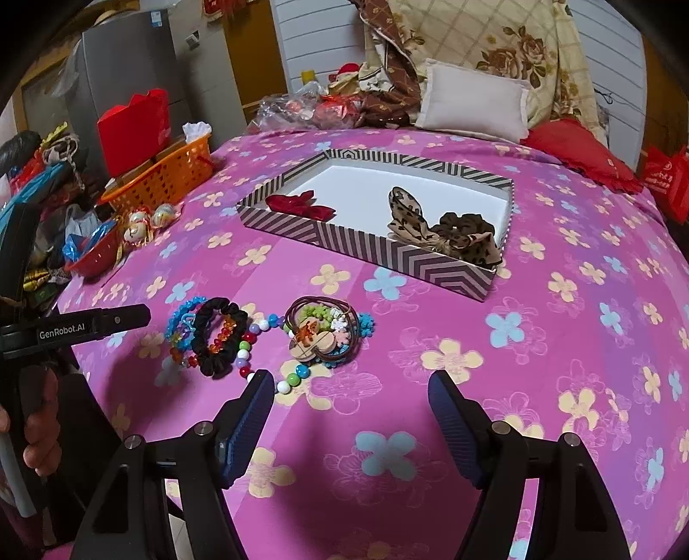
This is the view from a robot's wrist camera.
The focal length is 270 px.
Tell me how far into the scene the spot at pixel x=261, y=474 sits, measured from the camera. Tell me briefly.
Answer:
Maybe 144 millimetres.
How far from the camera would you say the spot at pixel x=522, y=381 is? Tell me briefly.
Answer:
Roughly 160 millimetres.
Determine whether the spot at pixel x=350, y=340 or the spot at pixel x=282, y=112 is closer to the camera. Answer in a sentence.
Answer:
The spot at pixel x=350, y=340 is closest.
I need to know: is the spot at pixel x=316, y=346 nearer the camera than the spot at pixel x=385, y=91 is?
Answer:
Yes.
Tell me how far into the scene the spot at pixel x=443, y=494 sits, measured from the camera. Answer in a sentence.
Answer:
It's roughly 122 millimetres from the lens.
